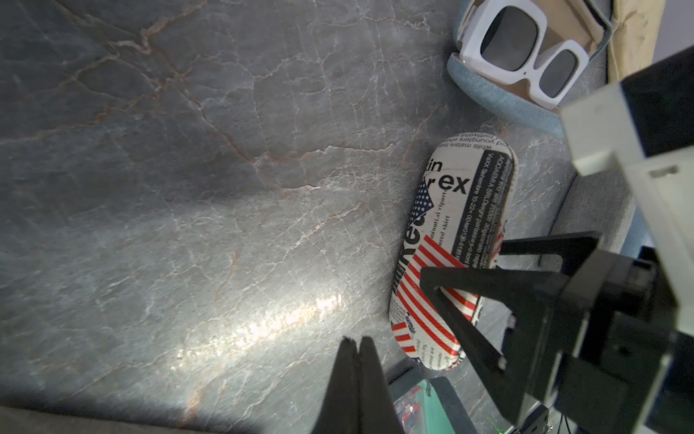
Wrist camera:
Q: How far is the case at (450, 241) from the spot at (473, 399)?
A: Close to 249 mm.
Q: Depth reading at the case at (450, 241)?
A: The camera is 165 mm from the case at (450, 241).
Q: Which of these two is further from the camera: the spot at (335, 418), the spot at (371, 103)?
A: My answer is the spot at (371, 103).
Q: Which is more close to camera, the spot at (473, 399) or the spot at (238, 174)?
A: That would be the spot at (238, 174).
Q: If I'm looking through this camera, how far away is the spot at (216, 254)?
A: 138 mm.
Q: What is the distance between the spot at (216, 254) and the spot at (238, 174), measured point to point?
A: The distance is about 45 mm.
